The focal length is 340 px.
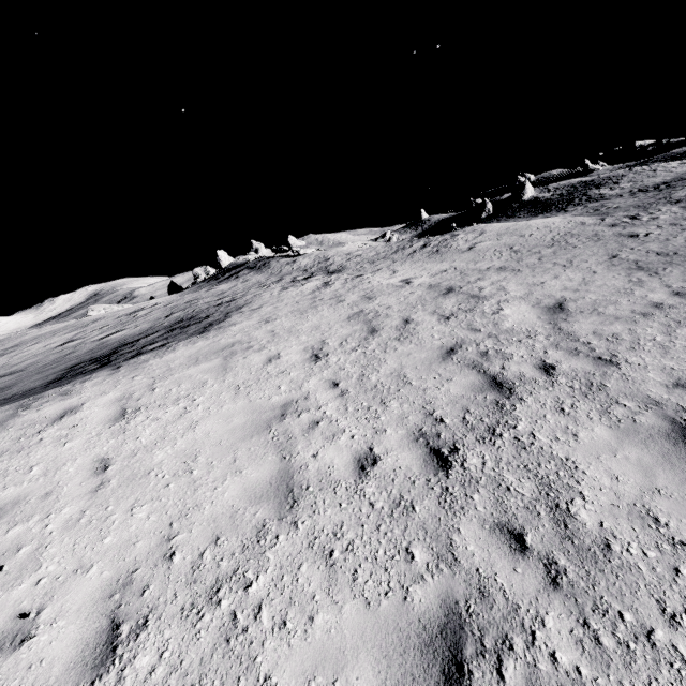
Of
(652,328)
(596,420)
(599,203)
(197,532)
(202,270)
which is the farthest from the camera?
(202,270)

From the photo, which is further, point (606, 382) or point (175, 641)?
point (606, 382)

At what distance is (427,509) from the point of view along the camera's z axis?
13.6ft

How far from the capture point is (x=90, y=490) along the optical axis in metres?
5.04

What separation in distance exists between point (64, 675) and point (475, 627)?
3.67 m

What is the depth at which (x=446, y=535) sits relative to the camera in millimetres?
3797

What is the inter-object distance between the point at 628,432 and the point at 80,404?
9.49 m

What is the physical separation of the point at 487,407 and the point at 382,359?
2770 millimetres

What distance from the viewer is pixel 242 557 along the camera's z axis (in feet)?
12.6

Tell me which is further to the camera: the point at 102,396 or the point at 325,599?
the point at 102,396

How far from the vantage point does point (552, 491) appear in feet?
13.4

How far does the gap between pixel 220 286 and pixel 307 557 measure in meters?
26.5

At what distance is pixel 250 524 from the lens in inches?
166

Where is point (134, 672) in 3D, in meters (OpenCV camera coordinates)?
(-1.83, 2.90, 3.02)

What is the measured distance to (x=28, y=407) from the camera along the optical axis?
703 cm

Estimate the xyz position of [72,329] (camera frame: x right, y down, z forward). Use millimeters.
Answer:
(-16977, -840, 21516)

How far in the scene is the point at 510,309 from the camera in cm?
988

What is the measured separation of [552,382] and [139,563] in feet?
22.0

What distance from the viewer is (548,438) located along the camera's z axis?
15.9 feet

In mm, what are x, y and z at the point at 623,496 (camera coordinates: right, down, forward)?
(3171, 1740, 3881)

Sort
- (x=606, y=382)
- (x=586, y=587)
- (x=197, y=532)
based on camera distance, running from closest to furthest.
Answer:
1. (x=586, y=587)
2. (x=197, y=532)
3. (x=606, y=382)

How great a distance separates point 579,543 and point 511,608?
1036 mm

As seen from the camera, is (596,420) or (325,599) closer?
(325,599)
